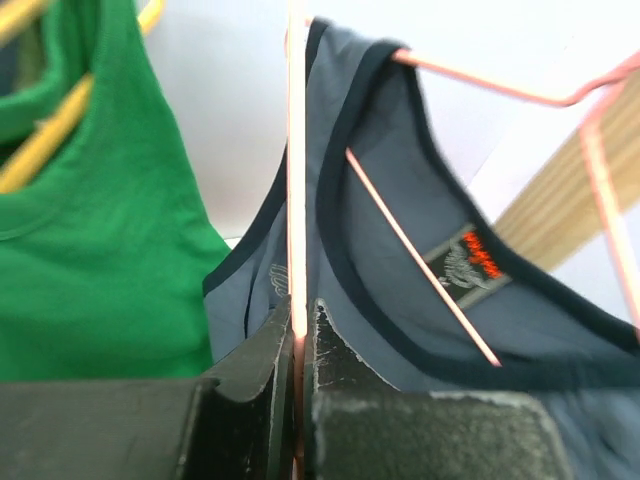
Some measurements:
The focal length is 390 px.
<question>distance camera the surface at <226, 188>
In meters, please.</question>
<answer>0.567 m</answer>
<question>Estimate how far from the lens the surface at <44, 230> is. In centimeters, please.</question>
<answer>22.0 cm</answer>
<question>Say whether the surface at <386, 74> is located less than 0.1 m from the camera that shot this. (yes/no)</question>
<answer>No</answer>
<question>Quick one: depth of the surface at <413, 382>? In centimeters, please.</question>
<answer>7.5 cm</answer>
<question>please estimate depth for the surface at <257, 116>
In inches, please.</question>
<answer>19.3 in</answer>
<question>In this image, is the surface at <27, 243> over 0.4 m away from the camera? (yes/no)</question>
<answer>No</answer>
